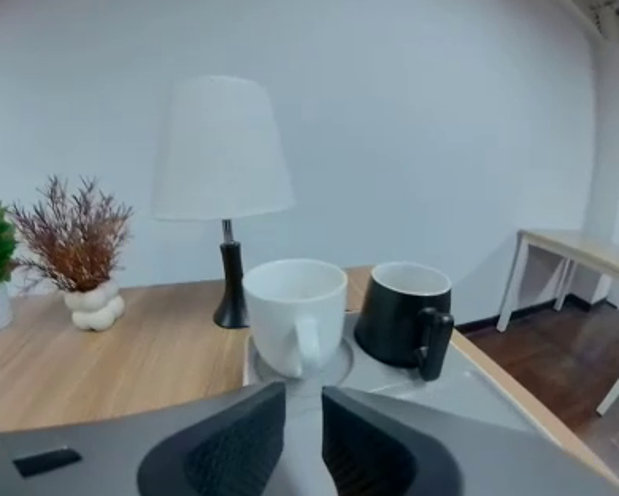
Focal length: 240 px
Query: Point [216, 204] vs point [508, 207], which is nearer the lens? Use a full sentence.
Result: Checking point [216, 204] against point [508, 207], the one with less depth is point [216, 204].
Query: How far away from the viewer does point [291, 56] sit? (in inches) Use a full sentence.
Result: The distance between the camera and point [291, 56] comes out to 31.2 inches.
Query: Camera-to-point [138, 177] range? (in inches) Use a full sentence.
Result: The range from the camera to point [138, 177] is 31.8 inches.
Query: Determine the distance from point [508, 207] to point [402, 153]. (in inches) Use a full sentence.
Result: Between point [508, 207] and point [402, 153], the distance is 28.7 inches.
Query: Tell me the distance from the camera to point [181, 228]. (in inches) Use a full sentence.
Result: The range from the camera to point [181, 228] is 34.2 inches.
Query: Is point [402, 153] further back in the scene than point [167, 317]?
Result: yes
